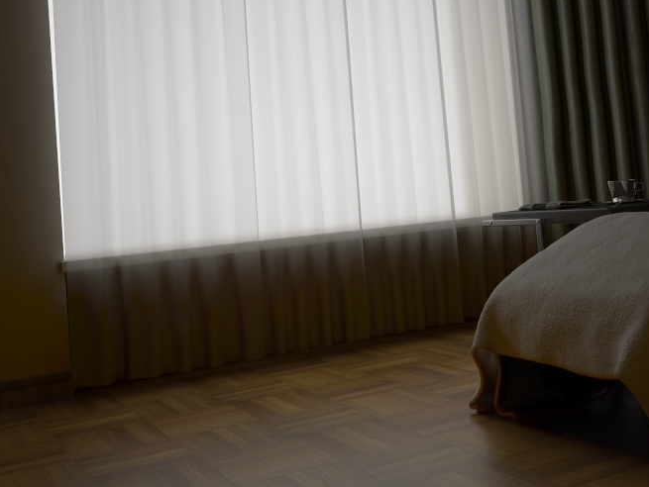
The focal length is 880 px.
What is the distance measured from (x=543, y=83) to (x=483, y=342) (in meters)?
2.02

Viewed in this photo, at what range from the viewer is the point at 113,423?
2.77 meters

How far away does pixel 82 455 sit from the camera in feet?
8.01

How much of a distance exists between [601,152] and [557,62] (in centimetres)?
47

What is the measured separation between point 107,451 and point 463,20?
241cm

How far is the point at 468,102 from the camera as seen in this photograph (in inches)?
150

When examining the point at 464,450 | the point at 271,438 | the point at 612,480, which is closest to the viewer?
the point at 612,480

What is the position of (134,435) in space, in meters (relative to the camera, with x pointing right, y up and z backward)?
(-0.54, -0.54, -2.61)

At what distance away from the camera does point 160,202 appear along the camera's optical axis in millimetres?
3259

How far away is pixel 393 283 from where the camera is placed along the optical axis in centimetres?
367

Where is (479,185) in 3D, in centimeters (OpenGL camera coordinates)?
(69, 26, -390)

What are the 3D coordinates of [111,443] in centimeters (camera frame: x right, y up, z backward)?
(-58, -55, -253)

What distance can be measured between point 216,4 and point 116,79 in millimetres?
501

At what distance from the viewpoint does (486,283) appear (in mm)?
3857

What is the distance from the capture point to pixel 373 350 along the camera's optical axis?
3.56m

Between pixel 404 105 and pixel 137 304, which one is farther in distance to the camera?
pixel 404 105

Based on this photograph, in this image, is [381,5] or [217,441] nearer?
[217,441]

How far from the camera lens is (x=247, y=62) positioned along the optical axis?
3.36 m

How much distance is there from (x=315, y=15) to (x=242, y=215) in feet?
2.91

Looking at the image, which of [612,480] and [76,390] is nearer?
[612,480]

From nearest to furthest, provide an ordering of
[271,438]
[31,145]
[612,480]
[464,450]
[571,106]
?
[612,480]
[464,450]
[271,438]
[31,145]
[571,106]

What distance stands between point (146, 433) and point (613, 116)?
7.97 feet

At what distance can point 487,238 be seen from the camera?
12.9 ft
